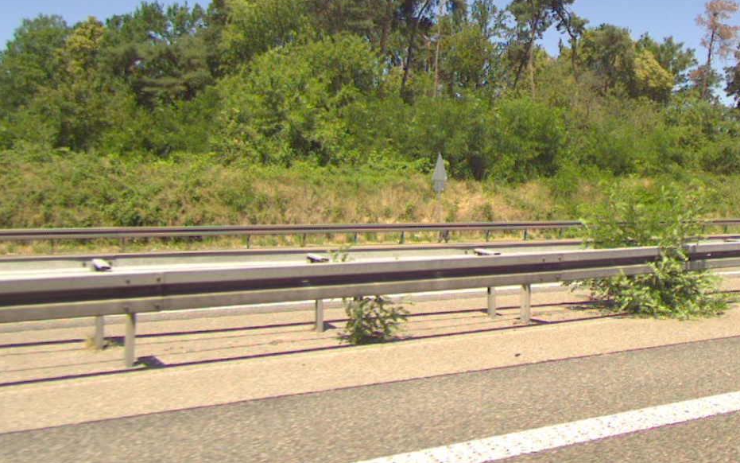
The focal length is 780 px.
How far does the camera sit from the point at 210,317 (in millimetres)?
8360

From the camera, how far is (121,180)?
92.5ft

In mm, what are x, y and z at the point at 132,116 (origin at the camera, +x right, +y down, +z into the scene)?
(-12153, -5735, 41562)

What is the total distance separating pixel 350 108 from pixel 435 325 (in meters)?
34.9

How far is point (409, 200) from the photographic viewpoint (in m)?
33.5

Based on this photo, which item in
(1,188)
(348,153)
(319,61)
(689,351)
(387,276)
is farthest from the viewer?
(319,61)

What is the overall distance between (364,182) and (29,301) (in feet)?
92.7

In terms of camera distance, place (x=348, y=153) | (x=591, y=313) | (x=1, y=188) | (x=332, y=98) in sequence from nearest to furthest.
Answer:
(x=591, y=313) < (x=1, y=188) < (x=348, y=153) < (x=332, y=98)

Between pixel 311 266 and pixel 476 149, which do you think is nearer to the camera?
pixel 311 266

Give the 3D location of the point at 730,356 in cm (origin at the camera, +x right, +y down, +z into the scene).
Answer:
(299, 100, 631)

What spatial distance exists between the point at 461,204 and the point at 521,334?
27309 millimetres

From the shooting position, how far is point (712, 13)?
75205 millimetres

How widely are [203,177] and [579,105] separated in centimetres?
3507

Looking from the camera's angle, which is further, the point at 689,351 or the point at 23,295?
the point at 689,351

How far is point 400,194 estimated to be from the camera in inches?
1334

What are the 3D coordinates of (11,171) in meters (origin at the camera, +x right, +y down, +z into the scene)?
(-12.07, -2.01, 27.90)

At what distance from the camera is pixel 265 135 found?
115 feet

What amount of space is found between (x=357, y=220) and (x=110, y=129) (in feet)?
61.1

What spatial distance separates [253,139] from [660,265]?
1085 inches

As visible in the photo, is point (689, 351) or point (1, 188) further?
point (1, 188)

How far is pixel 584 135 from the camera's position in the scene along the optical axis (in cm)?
4780

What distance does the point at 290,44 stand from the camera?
154ft

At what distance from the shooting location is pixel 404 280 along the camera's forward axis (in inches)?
284
